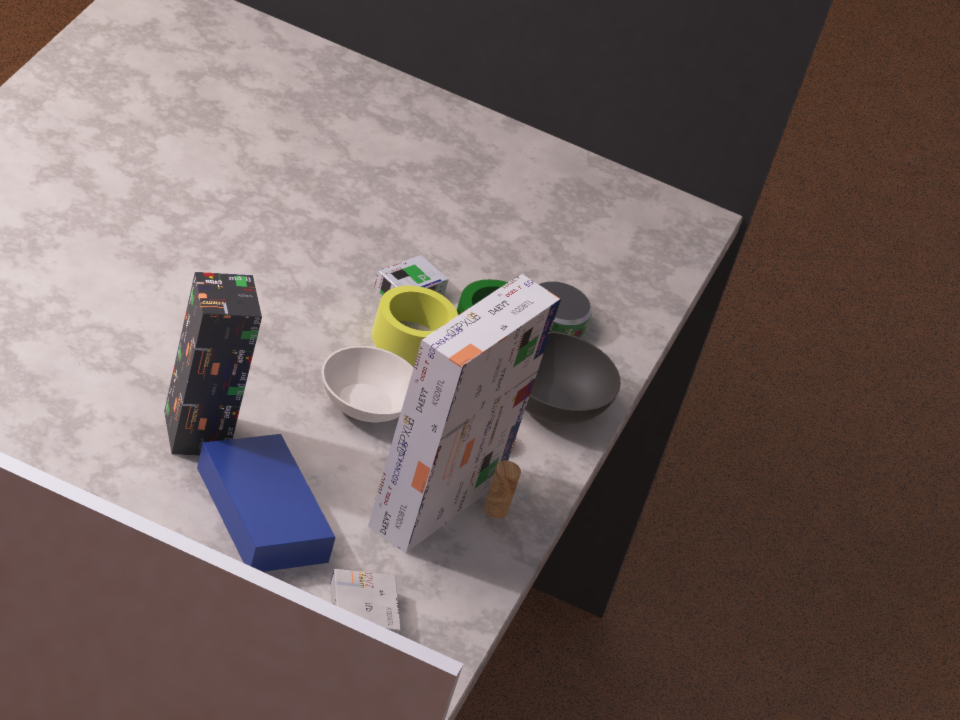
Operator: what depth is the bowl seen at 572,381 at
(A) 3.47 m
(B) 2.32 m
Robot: (A) 3.47 m
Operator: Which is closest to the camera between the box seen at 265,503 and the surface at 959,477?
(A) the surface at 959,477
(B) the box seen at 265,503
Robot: (B) the box seen at 265,503
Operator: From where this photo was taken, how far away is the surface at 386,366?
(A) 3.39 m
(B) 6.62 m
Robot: (A) 3.39 m
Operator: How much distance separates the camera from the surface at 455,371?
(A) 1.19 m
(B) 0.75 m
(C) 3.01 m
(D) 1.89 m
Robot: (C) 3.01 m
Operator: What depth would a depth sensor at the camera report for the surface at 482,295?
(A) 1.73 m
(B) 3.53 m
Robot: (B) 3.53 m
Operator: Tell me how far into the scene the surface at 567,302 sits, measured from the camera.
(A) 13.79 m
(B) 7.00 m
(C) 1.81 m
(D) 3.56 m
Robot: (D) 3.56 m
